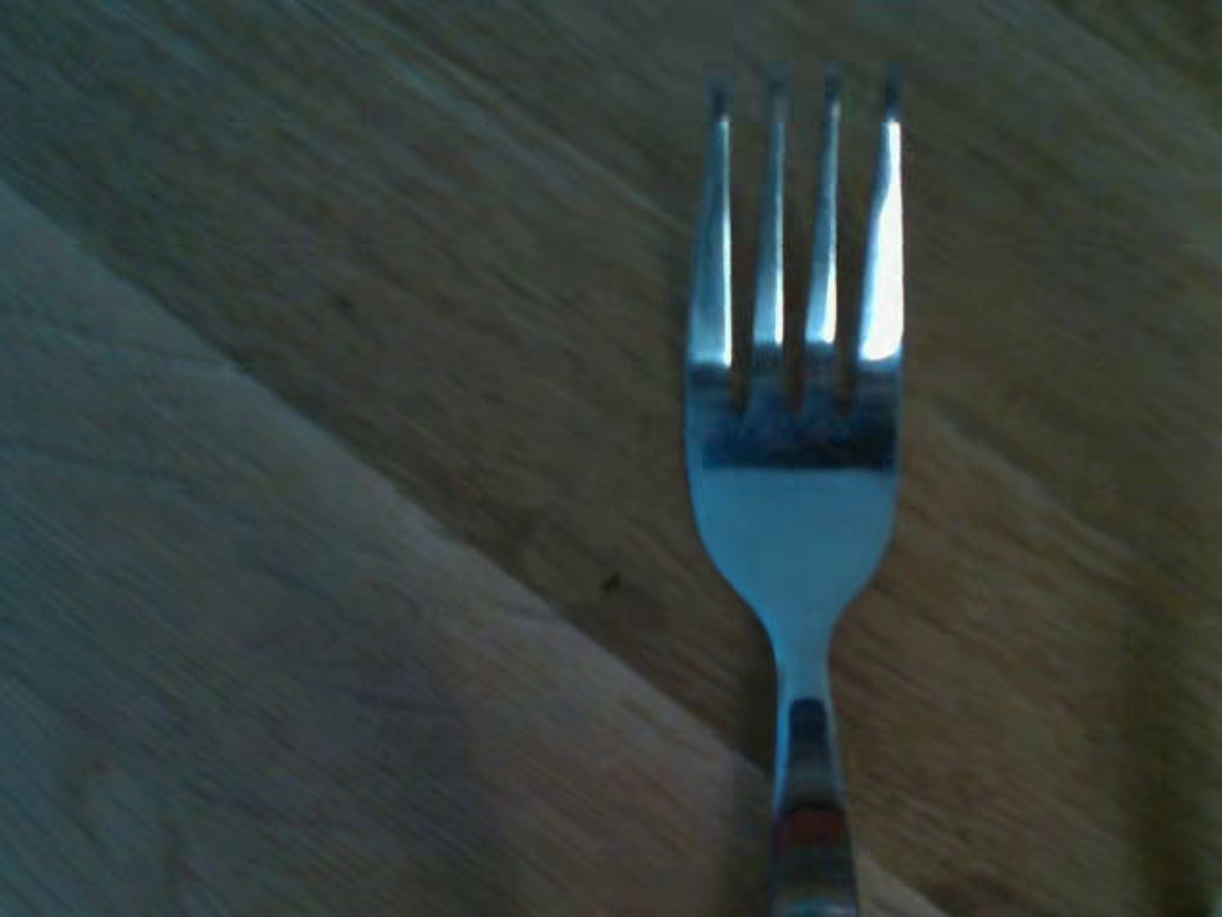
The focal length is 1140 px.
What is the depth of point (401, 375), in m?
0.151
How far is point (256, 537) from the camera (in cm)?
15.1
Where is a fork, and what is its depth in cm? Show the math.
Position in the image: (791, 463)
Opposite edges: (690, 487), (896, 493)
Span in the image = √((896 − 690)² + (493 − 487)²) = 206 px
Physical span ≈ 2.6 cm
Distance = focal length × physical span / span in the image = 1140 × 2.6 / 206 = 14.4 cm
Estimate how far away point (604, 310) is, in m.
0.150
